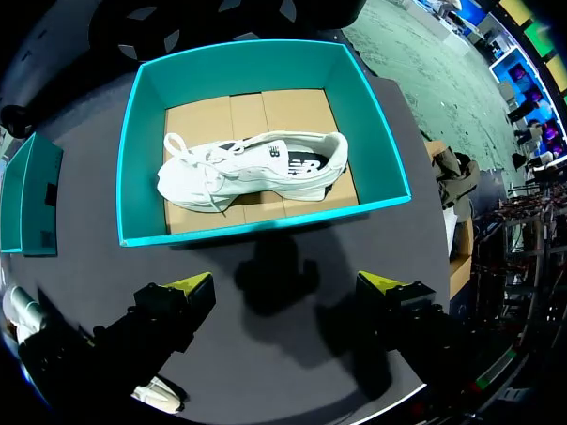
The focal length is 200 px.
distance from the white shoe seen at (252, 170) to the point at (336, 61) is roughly 283 mm
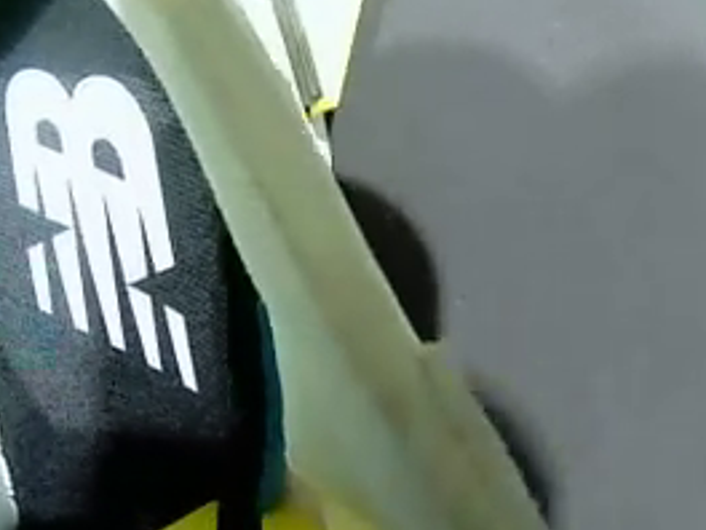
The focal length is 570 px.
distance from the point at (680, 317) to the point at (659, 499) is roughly 49 mm
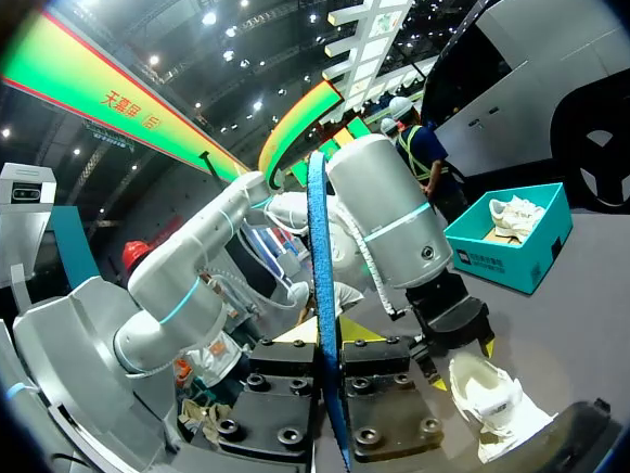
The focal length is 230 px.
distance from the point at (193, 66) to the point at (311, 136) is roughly 4542 mm
